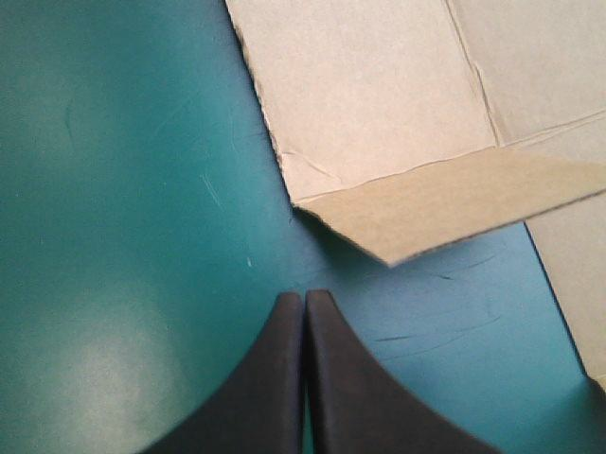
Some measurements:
So how far away from us is the spot at pixel (177,43) in this picture?
Options: 36.5 centimetres | 22.0 centimetres
22.0 centimetres
So how far away from us is the spot at pixel (139,265) in this picture?
Options: 19.7 centimetres | 52.2 centimetres | 32.1 centimetres
19.7 centimetres
So how far away from us is the spot at pixel (128,266) in this picture?
Options: 29.4 centimetres | 19.7 centimetres | 43.8 centimetres | 65.3 centimetres
19.7 centimetres
So how far away from us is the spot at pixel (541,415) in this picture?
Options: 10.9 centimetres | 18.3 centimetres
18.3 centimetres
